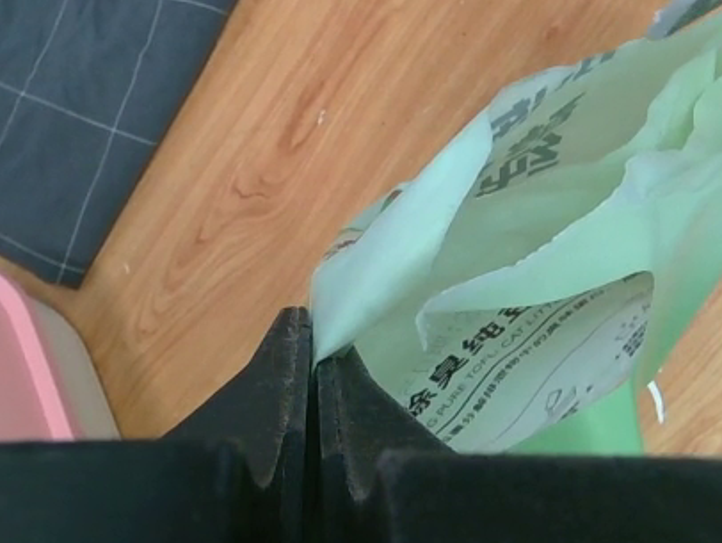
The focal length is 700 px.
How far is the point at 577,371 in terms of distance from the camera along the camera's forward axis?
5.11 inches

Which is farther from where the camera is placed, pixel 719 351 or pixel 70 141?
pixel 70 141

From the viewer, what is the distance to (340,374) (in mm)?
108

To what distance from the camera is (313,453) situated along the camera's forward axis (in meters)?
0.09

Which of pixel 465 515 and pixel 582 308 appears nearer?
pixel 465 515

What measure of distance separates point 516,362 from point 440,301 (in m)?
0.02

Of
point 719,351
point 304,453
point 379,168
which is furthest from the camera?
point 379,168

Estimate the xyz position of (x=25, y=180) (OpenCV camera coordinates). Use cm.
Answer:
(-23.1, -6.2, 46.2)

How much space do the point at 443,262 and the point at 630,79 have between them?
54 mm

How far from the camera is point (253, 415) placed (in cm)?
9.0

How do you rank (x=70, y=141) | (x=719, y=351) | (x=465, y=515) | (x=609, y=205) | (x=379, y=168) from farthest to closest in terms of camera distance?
(x=70, y=141) → (x=379, y=168) → (x=719, y=351) → (x=609, y=205) → (x=465, y=515)

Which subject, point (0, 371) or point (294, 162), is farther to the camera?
point (294, 162)

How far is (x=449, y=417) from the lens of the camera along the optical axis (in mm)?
133

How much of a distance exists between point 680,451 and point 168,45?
381mm

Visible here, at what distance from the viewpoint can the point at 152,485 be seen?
3.3cm

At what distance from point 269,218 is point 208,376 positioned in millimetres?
106

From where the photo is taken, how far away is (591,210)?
4.89 inches

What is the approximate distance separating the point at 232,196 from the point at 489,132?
34.1 centimetres

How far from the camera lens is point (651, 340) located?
135mm

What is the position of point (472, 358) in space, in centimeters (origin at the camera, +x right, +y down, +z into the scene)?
(2.1, 1.6, 13.2)

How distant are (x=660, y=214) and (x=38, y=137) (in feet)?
1.45

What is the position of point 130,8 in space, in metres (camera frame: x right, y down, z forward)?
(-0.157, -0.179, 0.456)

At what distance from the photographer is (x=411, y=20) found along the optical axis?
422mm
